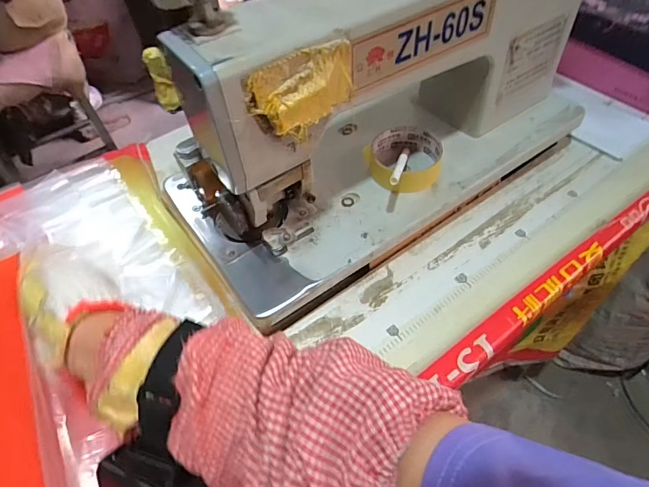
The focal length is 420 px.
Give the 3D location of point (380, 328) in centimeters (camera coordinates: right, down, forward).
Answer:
(5.7, 8.7, 43.2)

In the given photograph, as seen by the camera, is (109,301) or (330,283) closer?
(109,301)

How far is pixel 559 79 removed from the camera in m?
0.702

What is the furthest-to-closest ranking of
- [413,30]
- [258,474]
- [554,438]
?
[554,438] > [413,30] > [258,474]

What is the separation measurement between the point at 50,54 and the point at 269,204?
1.211 meters

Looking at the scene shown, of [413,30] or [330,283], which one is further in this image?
[330,283]

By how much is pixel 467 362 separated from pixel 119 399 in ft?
0.984

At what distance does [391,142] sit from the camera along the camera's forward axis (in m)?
0.512

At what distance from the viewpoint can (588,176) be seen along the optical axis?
1.814 ft

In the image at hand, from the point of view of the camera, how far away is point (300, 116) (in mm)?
324

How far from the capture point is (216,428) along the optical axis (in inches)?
9.52

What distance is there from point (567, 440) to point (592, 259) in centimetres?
88.8

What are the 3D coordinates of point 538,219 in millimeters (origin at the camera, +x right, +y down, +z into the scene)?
(260, -29, 512)

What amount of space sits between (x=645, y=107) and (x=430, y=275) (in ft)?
1.463

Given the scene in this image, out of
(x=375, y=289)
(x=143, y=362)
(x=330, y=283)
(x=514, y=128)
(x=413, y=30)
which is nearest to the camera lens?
(x=143, y=362)

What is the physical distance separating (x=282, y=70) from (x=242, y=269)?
0.667ft

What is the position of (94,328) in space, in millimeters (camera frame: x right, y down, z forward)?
(-149, 55, 272)

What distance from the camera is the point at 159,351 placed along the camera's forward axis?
0.856 feet

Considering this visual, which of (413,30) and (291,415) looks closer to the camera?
(291,415)

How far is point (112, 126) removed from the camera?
1.895 meters

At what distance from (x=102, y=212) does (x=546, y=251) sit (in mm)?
509

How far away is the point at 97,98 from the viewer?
1.844m

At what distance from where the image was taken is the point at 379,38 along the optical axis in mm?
338
